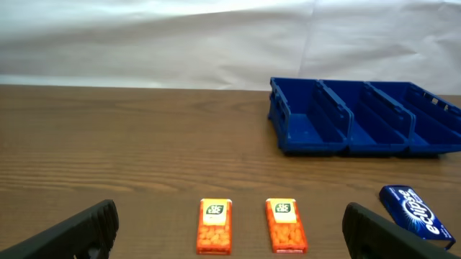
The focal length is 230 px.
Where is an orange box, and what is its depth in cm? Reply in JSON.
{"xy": [215, 218], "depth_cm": 26.5}
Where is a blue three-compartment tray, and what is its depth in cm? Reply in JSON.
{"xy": [325, 116], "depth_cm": 41.7}
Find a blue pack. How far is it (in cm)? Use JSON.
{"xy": [413, 216], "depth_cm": 26.6}
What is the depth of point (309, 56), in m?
0.563
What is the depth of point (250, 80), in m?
0.592
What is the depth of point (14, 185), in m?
0.306
